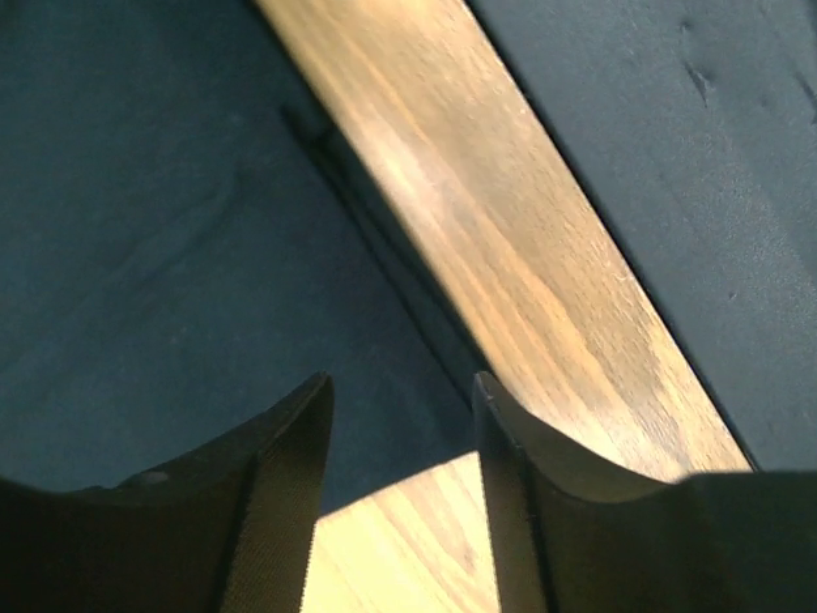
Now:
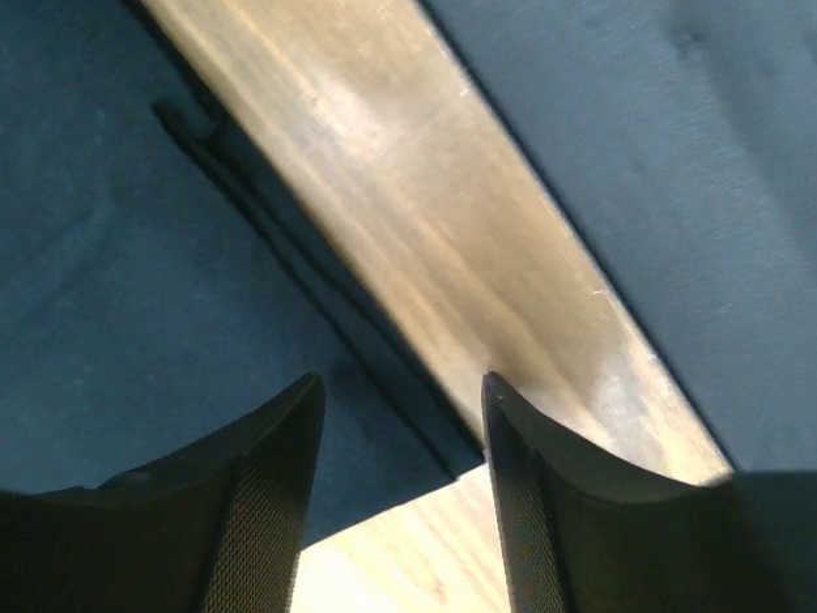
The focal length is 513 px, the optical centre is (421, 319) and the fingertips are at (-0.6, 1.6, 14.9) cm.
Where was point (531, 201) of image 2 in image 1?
[571, 200]
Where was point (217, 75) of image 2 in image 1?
[328, 90]
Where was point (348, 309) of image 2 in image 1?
[412, 283]
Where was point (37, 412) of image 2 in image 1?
[135, 366]
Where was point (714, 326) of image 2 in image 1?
[723, 312]
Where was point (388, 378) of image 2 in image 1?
[440, 345]
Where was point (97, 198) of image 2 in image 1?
[222, 181]
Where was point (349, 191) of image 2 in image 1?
[424, 186]
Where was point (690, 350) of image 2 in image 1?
[703, 334]
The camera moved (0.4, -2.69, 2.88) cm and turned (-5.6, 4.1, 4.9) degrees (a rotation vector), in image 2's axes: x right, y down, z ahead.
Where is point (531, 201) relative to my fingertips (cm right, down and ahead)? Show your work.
In image 1: (571, 200)
Lens distortion: small
Without the rotation = (571, 200) rotated by (5.6, -4.1, -4.9) degrees = (523, 137)
Disparity in y = 137 - 201 = -64 px
Pixels from centre = 137 - 319 = -182 px
Depth = (focal length × move down - pixels from centre × move ahead) / disparity = (513 × (-2.69) - (-182) × 2.88) / (-64) = (-1379.97 - (-524.16)) / (-64) = -855.81 / (-64) = 13.4 cm
Right of the camera = (x - centre x) × depth / focal length = (531 - 421) × 13.4 / 513 = 2.9 cm
Down from the camera = (y - centre y) × depth / focal length = (201 - 319) × 13.4 / 513 = -3.1 cm
Offset = (right, down, depth) - fingertips = (2.9, -3.1, 13.4) - (-0.6, 1.6, 14.9) = (3.5, -4.7, -1.5) cm
Between the fingers? no
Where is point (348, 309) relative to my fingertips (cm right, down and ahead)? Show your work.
In image 1: (412, 283)
Lens distortion: small
Without the rotation = (412, 283) rotated by (5.6, -4.1, -4.9) degrees = (370, 234)
Disparity in y = 234 - 309 = -75 px
Pixels from centre = 234 - 319 = -85 px
Depth = (focal length × move down - pixels from centre × move ahead) / disparity = (513 × (-2.69) - (-85) × 2.88) / (-75) = (-1379.97 - (-244.8)) / (-75) = -1135.17 / (-75) = 15.1 cm
Right of the camera = (x - centre x) × depth / focal length = (348 - 421) × 15.1 / 513 = -2.1 cm
Down from the camera = (y - centre y) × depth / focal length = (309 - 319) × 15.1 / 513 = -0.3 cm
Offset = (right, down, depth) - fingertips = (-2.1, -0.3, 15.1) - (-0.6, 1.6, 14.9) = (-1.5, -1.9, 0.2) cm
Between the fingers? no
